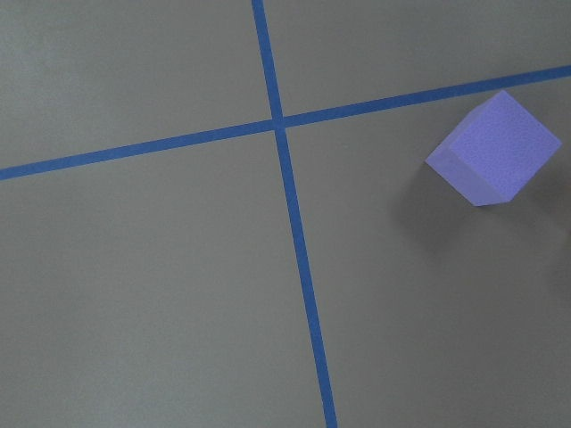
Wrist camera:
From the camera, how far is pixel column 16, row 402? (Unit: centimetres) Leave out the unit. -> 38.0
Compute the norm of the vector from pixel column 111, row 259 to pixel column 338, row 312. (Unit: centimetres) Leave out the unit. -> 21.1
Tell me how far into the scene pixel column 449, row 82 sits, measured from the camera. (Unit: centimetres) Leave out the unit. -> 36.8
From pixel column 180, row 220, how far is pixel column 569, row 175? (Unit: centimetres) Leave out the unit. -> 34.9
